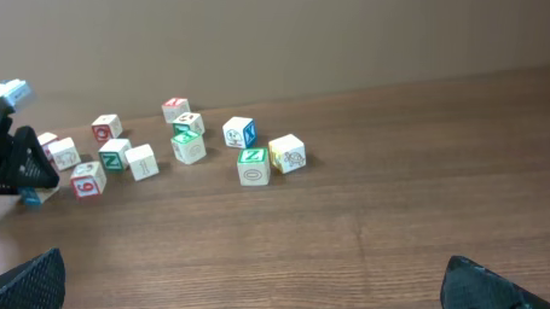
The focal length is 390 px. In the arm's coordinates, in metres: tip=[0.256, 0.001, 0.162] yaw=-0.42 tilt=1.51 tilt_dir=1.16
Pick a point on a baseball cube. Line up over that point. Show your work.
Baseball cube: pixel (239, 133)
Going straight down, the gripper lands: below the picture
Error right in the picture ≈ -0.043 m
Error up in the picture ≈ 0.373 m
Picture right, in the arm's axes = (cos(yaw), sin(yaw)) = (cos(-0.42), sin(-0.42)) = (0.913, -0.408)
Picture up, in the arm's axes = (-sin(yaw), cos(yaw)) = (0.408, 0.913)
Move = error right × picture right + error up × picture up = -0.043 × (0.913, -0.408) + 0.373 × (0.408, 0.913) = (0.113, 0.358) m
Goal = tip + move = (0.256, 0.001) + (0.113, 0.358) = (0.369, 0.359) m
Distance to move = √(0.113² + 0.358²) = 0.375 m
Lined up before moving (within 0.02 m)? 0.375 ≥ 0.02, so no
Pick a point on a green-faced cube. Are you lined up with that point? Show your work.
Green-faced cube: pixel (189, 146)
Going straight down, the gripper lands: below the picture
Error right in the picture ≈ -0.107 m
Error up in the picture ≈ 0.357 m
Picture right, in the arm's axes = (cos(yaw), sin(yaw)) = (cos(-0.42), sin(-0.42)) = (0.913, -0.408)
Picture up, in the arm's axes = (-sin(yaw), cos(yaw)) = (0.408, 0.913)
Move = error right × picture right + error up × picture up = -0.107 × (0.913, -0.408) + 0.357 × (0.408, 0.913) = (0.048, 0.370) m
Goal = tip + move = (0.256, 0.001) + (0.048, 0.370) = (0.304, 0.371) m
Distance to move = √(0.048² + 0.370²) = 0.373 m
Lined up (within 0.02 m)? 0.373 ≥ 0.02, so no
